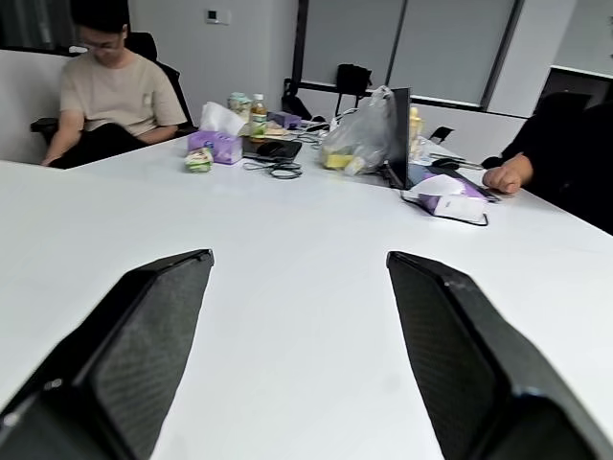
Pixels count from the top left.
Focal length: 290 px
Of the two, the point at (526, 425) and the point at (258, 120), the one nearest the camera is the point at (526, 425).
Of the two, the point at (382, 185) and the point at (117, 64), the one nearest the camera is the point at (382, 185).
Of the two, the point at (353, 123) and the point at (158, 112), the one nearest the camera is the point at (353, 123).
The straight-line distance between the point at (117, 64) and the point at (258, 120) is 58.5 cm.
